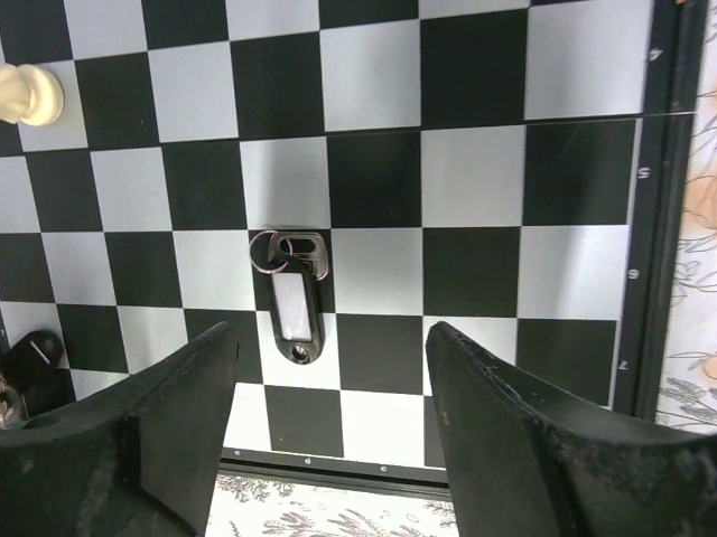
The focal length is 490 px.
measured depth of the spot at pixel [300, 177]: 18.9 cm
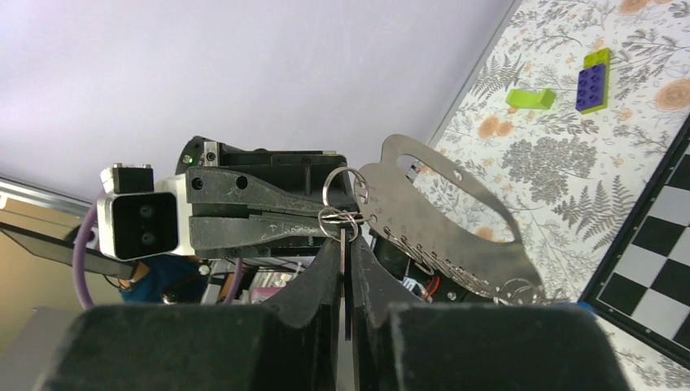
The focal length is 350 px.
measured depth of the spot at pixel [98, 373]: 3.0 cm
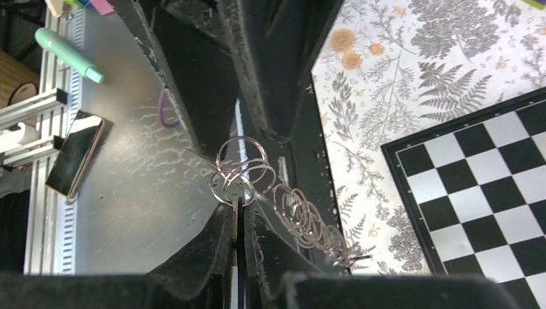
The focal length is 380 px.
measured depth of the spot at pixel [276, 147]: 57.5 cm
